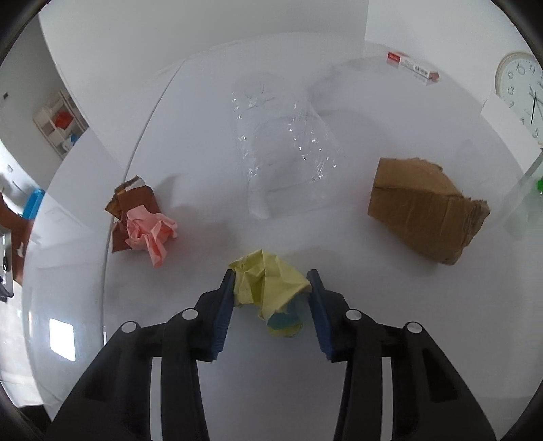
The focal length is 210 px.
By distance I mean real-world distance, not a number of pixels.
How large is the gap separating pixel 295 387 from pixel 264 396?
2.1cm

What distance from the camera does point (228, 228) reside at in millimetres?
155

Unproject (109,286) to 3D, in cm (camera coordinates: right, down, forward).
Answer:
(-14.0, 5.5, 13.5)

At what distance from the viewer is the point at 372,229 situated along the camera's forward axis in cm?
14.7

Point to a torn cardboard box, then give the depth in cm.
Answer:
(424, 213), 10.8 cm

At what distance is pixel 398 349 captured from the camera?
0.061m

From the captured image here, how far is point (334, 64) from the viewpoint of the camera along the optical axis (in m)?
0.307

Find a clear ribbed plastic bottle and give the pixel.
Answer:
(284, 159)

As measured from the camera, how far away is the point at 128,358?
0.158 feet

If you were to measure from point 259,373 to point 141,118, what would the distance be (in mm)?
358

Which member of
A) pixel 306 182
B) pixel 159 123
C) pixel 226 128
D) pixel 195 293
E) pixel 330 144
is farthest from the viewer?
pixel 159 123

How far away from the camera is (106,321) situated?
12.1 cm

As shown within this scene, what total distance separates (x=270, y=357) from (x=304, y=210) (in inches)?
4.22

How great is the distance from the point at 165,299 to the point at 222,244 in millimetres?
60

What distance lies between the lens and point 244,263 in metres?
0.123

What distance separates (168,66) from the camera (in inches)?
15.08

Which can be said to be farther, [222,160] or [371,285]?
[222,160]

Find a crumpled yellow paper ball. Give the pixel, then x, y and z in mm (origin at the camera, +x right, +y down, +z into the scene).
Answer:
[268,281], at (-1, 32, 110)

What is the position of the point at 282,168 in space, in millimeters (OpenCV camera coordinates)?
(10, -48, 179)

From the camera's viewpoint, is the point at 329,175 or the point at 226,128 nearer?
the point at 329,175
